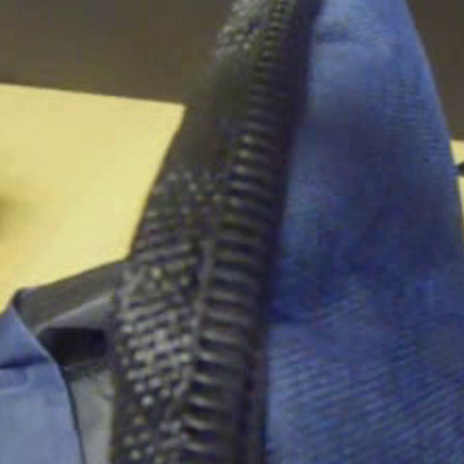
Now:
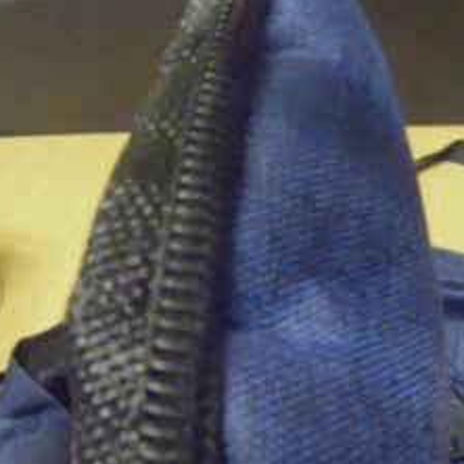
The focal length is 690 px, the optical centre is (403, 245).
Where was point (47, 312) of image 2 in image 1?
[48, 264]
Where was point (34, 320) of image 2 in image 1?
[33, 271]
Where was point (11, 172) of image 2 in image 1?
[28, 121]
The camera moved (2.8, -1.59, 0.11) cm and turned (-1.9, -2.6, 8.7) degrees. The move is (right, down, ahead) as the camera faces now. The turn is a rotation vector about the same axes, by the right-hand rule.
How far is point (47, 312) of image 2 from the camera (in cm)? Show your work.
Same point in image 1: (48, 264)
Lens distortion: too large to triangulate
Estimated depth ~ 50.3 cm
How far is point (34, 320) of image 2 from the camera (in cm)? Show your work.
Same point in image 1: (33, 271)
Lens distortion: too large to triangulate
Estimated depth ~ 49.6 cm
